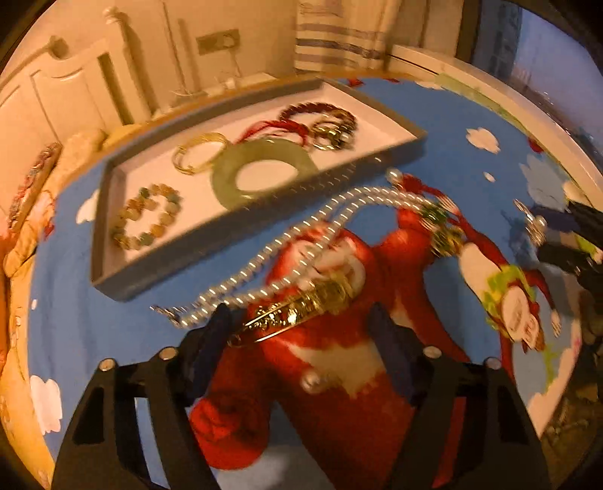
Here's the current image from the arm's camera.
the point at (320, 140) depth estimate: 206 mm
the point at (187, 75) vs the point at (245, 329) closest: The point at (245, 329)
camera-to-point at (143, 406) distance: 93 mm
the point at (157, 302) range from camera: 130 mm
the point at (287, 124) camera depth: 177 mm
direct distance the point at (320, 140)–the point at (157, 302): 195 mm
